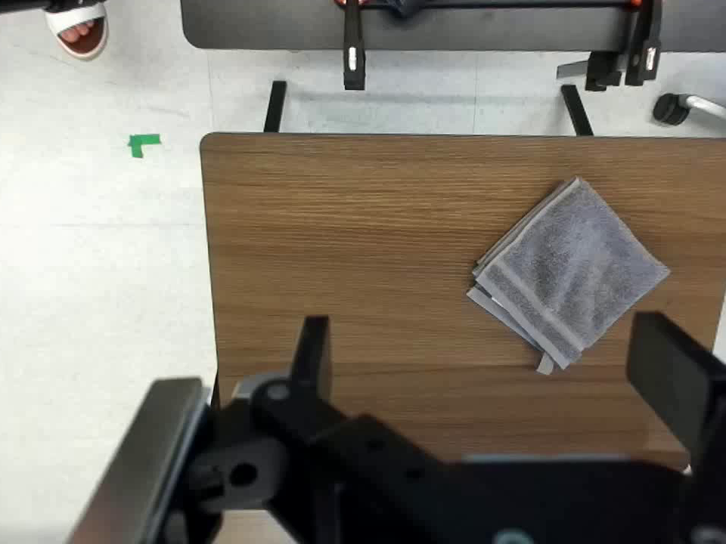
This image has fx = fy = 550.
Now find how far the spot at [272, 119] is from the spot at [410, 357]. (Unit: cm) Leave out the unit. 70.1
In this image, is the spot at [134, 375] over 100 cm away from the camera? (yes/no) Yes.
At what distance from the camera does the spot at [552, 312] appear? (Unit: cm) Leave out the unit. 64.3
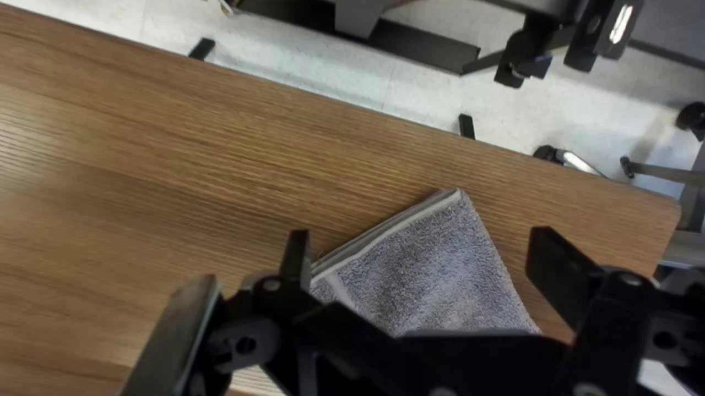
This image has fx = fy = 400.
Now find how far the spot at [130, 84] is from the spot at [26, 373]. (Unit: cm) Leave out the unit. 27.0
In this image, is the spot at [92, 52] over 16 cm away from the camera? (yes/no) Yes.
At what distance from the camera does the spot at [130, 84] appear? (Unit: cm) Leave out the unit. 31.1
